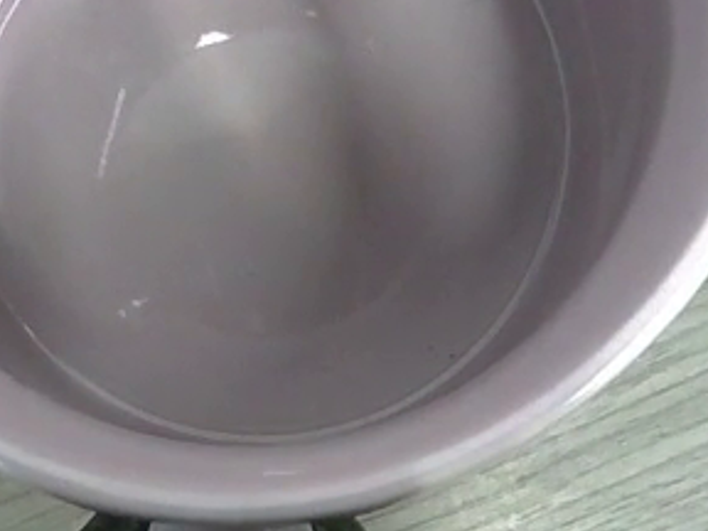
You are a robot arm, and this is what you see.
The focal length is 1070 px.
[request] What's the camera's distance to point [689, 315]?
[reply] 18 cm
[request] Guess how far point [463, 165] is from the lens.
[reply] 16 cm
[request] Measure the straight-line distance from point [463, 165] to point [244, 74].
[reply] 4 cm
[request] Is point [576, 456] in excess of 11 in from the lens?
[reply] no
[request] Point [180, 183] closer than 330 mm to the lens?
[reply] yes
